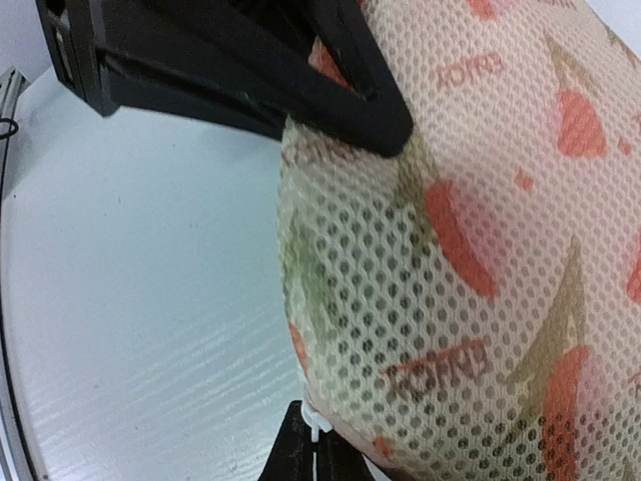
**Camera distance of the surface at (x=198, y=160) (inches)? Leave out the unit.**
6.8

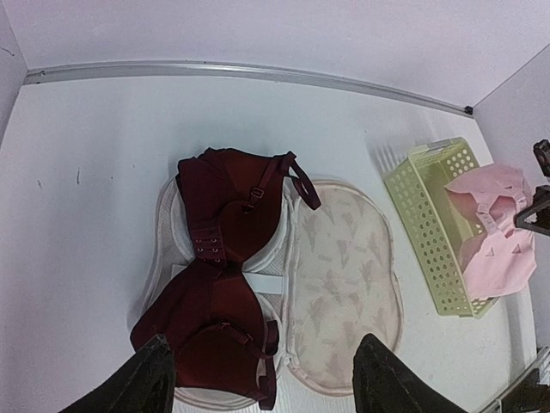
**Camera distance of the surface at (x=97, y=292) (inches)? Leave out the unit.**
11.9

